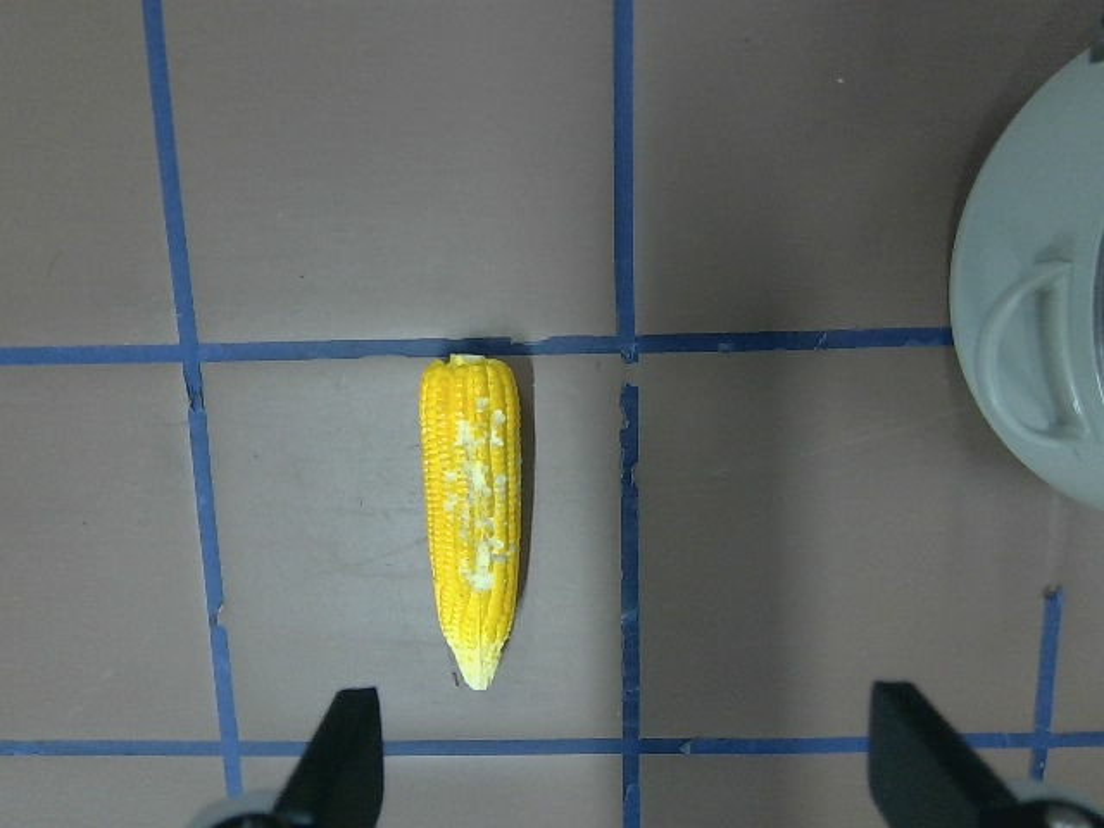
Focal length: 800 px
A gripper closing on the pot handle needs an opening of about 3.4 centimeters.
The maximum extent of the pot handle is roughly 6.8 centimeters.
